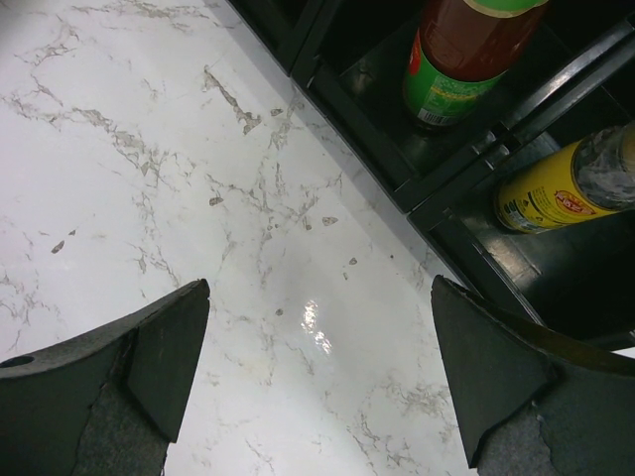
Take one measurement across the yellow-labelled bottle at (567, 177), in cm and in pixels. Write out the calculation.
Actual size ~ 3.6 cm
Endpoints: (560, 151), (580, 221)
Apparent size = sqrt((580 - 560)**2 + (221 - 151)**2) = 73 px
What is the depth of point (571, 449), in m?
0.068
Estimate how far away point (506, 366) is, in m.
0.089
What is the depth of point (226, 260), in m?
0.284
